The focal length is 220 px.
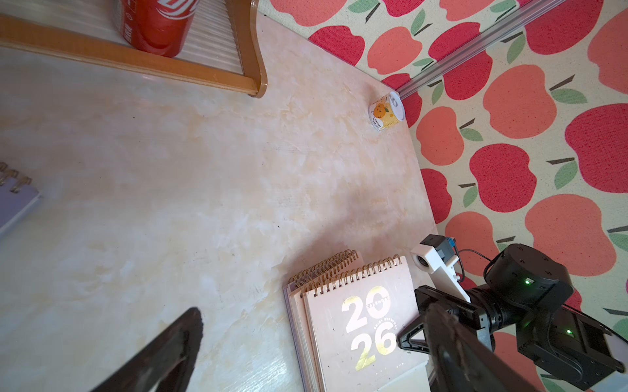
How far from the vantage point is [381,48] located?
60.8cm

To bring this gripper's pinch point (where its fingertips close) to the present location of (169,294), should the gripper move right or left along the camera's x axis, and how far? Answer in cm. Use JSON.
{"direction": "left", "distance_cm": 13.4}

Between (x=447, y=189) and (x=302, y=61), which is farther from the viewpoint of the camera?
(x=447, y=189)

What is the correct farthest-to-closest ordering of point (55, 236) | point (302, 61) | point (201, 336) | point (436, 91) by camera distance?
point (436, 91)
point (302, 61)
point (55, 236)
point (201, 336)

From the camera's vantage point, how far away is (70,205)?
0.180 meters

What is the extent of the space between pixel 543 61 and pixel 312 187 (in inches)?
27.60

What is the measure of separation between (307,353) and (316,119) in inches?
13.97

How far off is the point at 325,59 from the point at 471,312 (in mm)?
513

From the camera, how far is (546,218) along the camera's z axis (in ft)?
1.879

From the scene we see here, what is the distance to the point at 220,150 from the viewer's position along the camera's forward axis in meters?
0.280

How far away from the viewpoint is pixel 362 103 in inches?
22.49

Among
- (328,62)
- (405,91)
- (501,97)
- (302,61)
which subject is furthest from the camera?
(405,91)

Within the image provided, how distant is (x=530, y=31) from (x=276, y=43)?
68.5cm

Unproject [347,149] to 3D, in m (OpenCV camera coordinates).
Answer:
(0.078, -0.086, 0.472)

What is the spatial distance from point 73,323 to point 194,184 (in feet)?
0.457

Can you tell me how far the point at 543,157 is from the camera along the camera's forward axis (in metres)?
0.573

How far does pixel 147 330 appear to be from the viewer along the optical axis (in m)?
0.192

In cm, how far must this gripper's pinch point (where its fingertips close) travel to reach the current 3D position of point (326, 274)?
21.8

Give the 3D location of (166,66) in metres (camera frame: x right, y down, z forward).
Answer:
(-0.155, -0.126, 0.235)

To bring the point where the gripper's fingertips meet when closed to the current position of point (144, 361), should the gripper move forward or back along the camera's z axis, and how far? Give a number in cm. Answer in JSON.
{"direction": "back", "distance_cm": 2.9}

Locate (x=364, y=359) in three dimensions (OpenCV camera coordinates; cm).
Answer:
(6.5, 19.2, 26.8)

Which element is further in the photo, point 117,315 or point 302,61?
point 302,61

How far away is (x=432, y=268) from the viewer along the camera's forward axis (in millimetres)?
279

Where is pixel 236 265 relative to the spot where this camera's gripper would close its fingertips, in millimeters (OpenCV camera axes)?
(-87, 29, 162)

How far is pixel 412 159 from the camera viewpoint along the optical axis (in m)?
0.706

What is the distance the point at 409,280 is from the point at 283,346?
18.5cm
